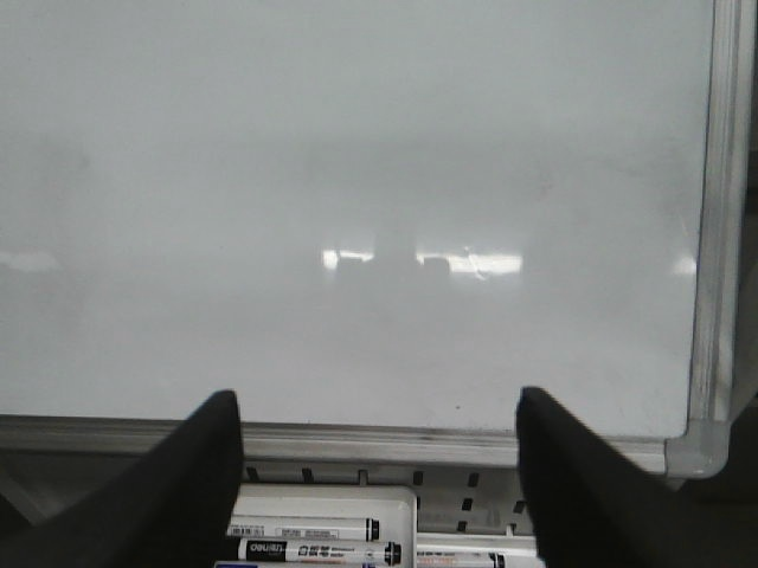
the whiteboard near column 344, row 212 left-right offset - 2 centimeters left
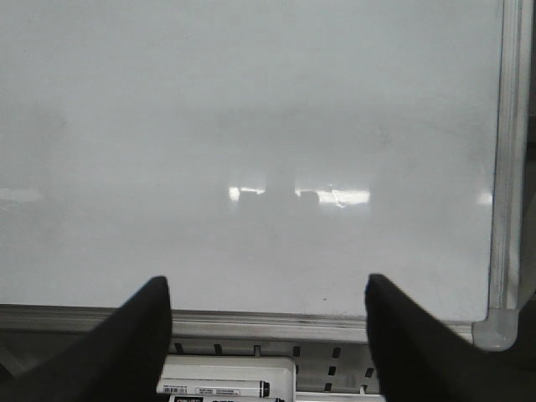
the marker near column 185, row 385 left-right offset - 8 centimeters left
